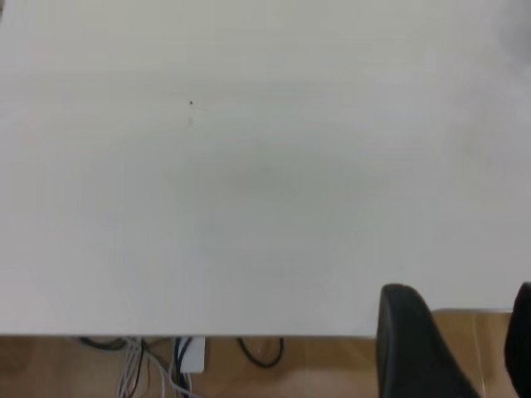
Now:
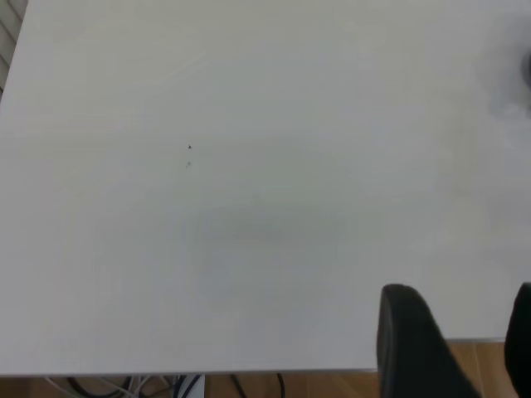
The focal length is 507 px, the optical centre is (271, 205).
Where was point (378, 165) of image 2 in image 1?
[390, 128]
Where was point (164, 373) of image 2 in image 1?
[162, 334]
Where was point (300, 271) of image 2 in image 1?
[303, 237]
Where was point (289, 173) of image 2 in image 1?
[296, 134]
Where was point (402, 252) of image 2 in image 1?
[410, 220]
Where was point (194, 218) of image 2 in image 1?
[195, 178]
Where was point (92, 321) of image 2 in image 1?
[90, 280]
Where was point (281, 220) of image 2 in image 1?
[286, 184]
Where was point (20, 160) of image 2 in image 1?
[15, 110]
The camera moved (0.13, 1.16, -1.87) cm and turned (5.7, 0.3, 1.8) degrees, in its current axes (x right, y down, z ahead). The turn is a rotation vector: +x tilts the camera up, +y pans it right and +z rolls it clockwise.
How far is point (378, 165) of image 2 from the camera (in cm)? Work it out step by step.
Match in image 1: (390, 128)
Lens distortion: small
Without the rotation = (390, 128) rotated by (-5.7, -0.3, -1.8) degrees = (384, 175)
Disparity in y = 175 - 165 = 10 px
Pixels from centre = 175 - 205 = -30 px
Depth = (focal length × move down - pixels from centre × move ahead) / disparity = (507 × 1.16 - (-30) × (-1.87)) / 10 = (588.12 - 56.1) / 10 = 532.02 / 10 = 53.2 cm
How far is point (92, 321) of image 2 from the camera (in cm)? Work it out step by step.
Match in image 1: (90, 280)
Lens distortion: small
Without the rotation = (90, 280) rotated by (-5.7, -0.3, -1.8) degrees = (87, 339)
Disparity in y = 339 - 321 = 18 px
Pixels from centre = 339 - 205 = 134 px
Depth = (focal length × move down - pixels from centre × move ahead) / disparity = (507 × 1.16 - 134 × (-1.87)) / 18 = (588.12 - (-250.58)) / 18 = 838.7 / 18 = 46.6 cm
